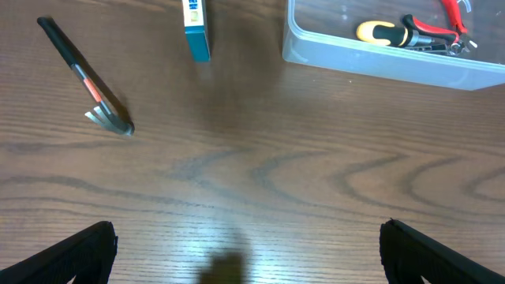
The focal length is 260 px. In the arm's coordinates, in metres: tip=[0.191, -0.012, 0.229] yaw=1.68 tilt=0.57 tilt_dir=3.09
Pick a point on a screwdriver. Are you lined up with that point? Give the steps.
Screwdriver: pixel (379, 32)
Spot straight below the gripper: (234, 187)
Gap right in the image ≈ 0.185 m
Gap up in the image ≈ 0.204 m
Image right, in the arm's axes = (cos(yaw), sin(yaw)) = (cos(1.68), sin(1.68)) = (-0.109, 0.994)
Image up, in the arm's axes = (-sin(yaw), cos(yaw)) = (-0.994, -0.109)
Move = gap right * image right + gap up * image up = 0.185 * (-0.109, 0.994) + 0.204 * (-0.994, -0.109) = (-0.223, 0.162) m
Target = tip + move = (0.191, -0.012) + (-0.223, 0.162) = (-0.032, 0.150) m
Distance to move = sqrt((-0.223)^2 + 0.162^2) = 0.276 m
Lined up (within 0.02 m)? 0.276 >= 0.02, so no
